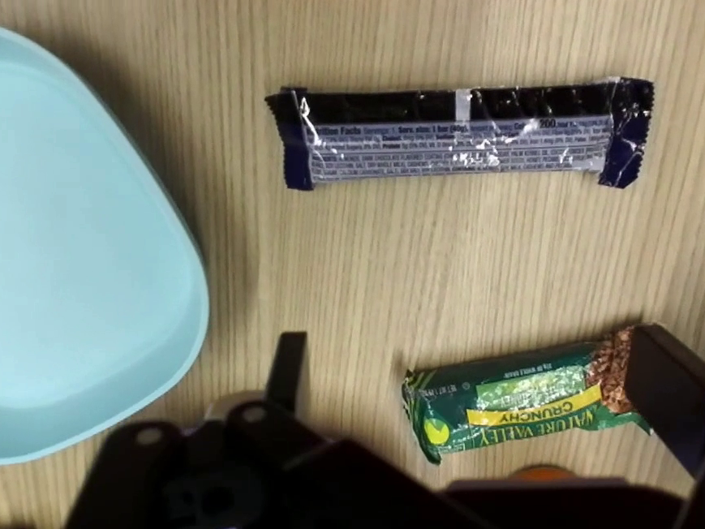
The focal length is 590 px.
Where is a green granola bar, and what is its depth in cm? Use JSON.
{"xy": [522, 397], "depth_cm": 29.1}
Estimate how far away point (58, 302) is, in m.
0.30
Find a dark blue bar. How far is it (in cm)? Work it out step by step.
Location: (466, 135)
Edge pixels: (282, 143), (648, 132)
Size in pixels = √((648 − 282)² + (143 − 132)²) = 366 px
Physical size ≈ 15.9 cm
Distance from the camera = focal length × physical size ÷ size in pixels = 590 × 15.9 ÷ 366 = 25.6 cm
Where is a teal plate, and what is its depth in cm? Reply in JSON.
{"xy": [15, 235], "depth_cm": 28.8}
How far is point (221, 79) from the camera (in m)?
0.26
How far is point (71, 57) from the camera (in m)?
0.26
